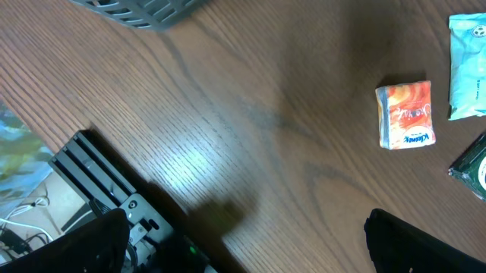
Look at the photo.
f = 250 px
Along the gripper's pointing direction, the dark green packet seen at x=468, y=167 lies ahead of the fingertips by 172 mm.
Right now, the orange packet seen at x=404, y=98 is 259 mm from the gripper tips.
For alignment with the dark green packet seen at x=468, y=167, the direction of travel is right.
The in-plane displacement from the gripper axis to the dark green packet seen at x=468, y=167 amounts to 263 mm right and 86 mm down.
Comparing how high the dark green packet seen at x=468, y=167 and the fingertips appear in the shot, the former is higher.
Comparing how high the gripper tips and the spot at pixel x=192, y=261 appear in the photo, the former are higher.
